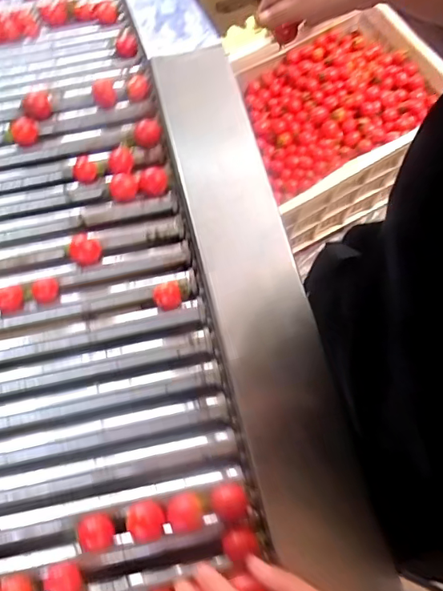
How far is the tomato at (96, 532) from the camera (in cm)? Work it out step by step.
Edge pixels: (96, 512), (96, 552)
True size ≈ 3.3 cm
Size in pixels = 552 - 512 = 40 px
Focal length ≈ 490 px
Distance = focal length · true size / size in pixels = 490 · 3.3 / 40 = 40.4 cm
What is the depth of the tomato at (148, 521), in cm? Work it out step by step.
Edge pixels: (145, 500), (145, 542)
True size ≈ 3.5 cm
Size in pixels = 542 - 500 = 42 px
Distance = focal length · true size / size in pixels = 490 · 3.5 / 42 = 40.8 cm
